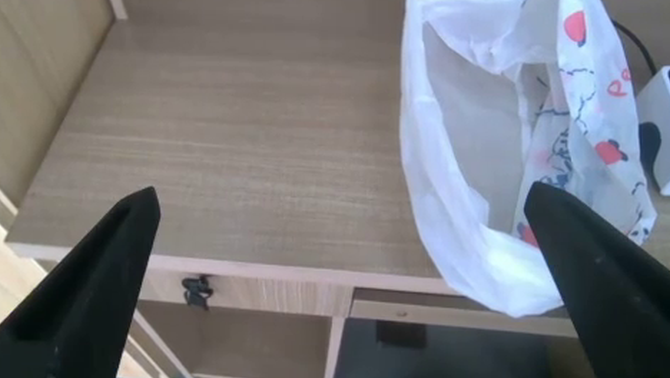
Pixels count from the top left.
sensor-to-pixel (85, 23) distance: 51.9 centimetres
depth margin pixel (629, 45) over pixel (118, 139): 15.1 centimetres
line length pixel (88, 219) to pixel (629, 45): 64.1 centimetres
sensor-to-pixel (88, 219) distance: 40.5 centimetres
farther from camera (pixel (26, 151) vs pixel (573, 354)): pixel (573, 354)
